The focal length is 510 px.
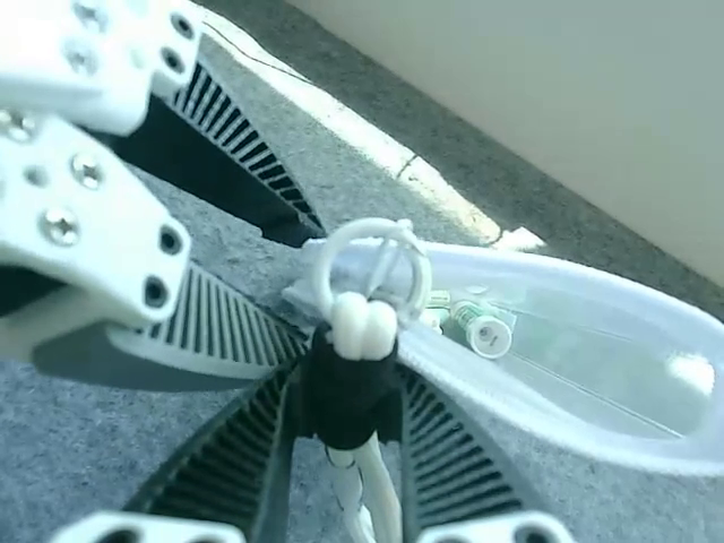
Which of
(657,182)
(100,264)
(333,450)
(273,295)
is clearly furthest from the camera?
(657,182)

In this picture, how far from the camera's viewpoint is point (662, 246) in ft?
1.545

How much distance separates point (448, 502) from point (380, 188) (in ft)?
1.086

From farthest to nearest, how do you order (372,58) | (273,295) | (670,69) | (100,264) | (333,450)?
(372,58) > (670,69) > (273,295) > (333,450) > (100,264)

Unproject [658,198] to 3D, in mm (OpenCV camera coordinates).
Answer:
(249, -65, 450)

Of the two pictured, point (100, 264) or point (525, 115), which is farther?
point (525, 115)

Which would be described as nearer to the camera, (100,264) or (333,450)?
(100,264)

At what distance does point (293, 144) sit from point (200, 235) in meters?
0.122

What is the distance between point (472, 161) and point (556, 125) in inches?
3.23

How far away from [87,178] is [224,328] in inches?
1.58

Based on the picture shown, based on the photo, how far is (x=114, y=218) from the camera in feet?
0.257

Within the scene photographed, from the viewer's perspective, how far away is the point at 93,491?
21.0cm

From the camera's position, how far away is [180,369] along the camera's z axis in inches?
3.60

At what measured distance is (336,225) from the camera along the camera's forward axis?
352mm

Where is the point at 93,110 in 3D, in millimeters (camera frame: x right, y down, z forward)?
(-44, -26, 81)

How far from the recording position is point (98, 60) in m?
0.081

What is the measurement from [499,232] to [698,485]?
21.3 cm

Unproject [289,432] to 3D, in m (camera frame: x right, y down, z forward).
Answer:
(-0.017, 0.032, 0.101)

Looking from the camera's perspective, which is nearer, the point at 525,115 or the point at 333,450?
the point at 333,450

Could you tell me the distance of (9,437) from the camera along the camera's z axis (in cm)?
21.2

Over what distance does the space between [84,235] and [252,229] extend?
257 millimetres

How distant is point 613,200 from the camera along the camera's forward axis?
1.547ft

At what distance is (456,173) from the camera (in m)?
0.441
